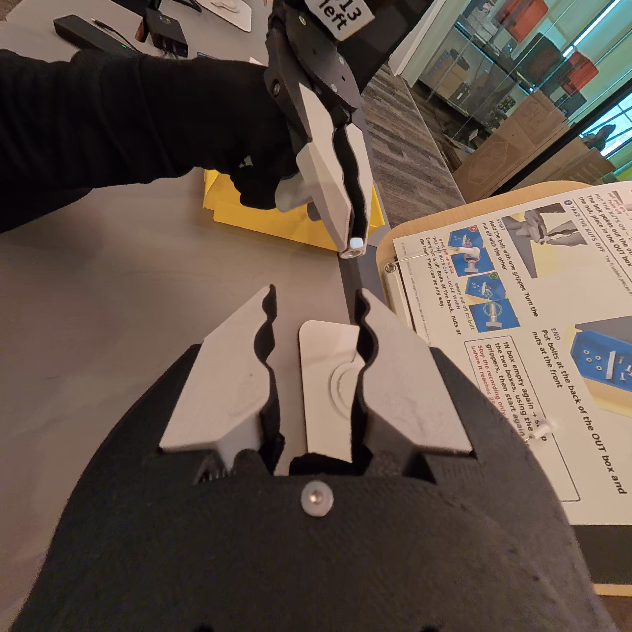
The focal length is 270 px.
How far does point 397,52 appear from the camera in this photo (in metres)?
4.041

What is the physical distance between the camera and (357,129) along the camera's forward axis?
0.205 metres

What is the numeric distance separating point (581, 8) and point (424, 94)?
1.974 m

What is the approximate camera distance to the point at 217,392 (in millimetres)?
75

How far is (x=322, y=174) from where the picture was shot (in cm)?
16.1

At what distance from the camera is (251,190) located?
9.25 inches

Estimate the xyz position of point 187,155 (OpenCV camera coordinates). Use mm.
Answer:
(-114, -143, 237)

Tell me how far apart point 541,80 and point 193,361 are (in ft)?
19.938

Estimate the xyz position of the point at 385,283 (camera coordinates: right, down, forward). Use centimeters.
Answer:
(8.0, -3.7, 30.3)

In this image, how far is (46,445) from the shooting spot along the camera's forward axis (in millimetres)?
238

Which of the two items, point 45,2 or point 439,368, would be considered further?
point 45,2

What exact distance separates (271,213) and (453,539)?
0.443 metres

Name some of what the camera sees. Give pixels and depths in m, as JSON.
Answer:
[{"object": "grey table", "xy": [137, 307], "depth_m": 0.325}]

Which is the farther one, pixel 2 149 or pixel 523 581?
pixel 2 149

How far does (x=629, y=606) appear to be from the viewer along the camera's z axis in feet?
4.507

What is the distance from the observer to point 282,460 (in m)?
0.321

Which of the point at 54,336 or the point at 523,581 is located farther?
the point at 54,336

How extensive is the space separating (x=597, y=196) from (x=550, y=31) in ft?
19.353
